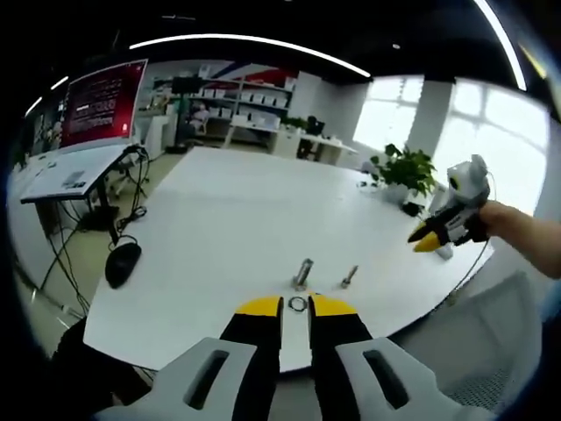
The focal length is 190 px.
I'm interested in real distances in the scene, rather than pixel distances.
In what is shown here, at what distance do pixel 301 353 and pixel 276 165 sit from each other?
95.7 cm

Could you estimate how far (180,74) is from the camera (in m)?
3.844

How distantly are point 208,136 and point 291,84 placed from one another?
3124 mm

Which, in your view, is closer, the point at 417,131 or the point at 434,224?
the point at 434,224

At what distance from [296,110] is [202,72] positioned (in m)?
3.451

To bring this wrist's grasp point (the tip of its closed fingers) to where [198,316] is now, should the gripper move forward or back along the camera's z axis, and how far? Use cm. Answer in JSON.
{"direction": "forward", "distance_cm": 11.3}

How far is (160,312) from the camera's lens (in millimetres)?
214

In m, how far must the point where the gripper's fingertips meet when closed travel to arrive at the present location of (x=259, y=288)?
0.225

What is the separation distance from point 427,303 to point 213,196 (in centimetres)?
71.7

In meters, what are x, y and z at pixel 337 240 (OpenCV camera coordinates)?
(0.128, 0.076, 0.521)

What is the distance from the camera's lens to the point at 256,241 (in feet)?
1.431

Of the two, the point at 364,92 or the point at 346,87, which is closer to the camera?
the point at 364,92

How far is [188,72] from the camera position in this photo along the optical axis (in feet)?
12.858

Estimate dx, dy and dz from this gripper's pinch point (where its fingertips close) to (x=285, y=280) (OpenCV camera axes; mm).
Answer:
(-11, 81, 231)

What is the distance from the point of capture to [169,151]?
3.402m

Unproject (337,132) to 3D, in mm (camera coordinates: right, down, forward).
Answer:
(1368, -2465, 5095)

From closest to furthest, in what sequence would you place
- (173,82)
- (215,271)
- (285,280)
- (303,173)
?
(215,271), (285,280), (303,173), (173,82)

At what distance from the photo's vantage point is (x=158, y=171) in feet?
8.303

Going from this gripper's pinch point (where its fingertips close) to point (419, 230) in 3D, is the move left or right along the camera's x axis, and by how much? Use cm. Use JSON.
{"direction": "right", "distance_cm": 23.4}

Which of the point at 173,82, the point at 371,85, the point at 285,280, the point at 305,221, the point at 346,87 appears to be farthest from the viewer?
the point at 346,87

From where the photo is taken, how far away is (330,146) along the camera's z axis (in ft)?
12.674

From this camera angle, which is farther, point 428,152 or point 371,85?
point 371,85

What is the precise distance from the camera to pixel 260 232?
471 mm

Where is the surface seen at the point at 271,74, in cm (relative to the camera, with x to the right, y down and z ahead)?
(-67.6, -448.3, 470.0)

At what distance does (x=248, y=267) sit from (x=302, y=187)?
539 mm

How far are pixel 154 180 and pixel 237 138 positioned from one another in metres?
3.335

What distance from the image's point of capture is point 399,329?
11.12 inches
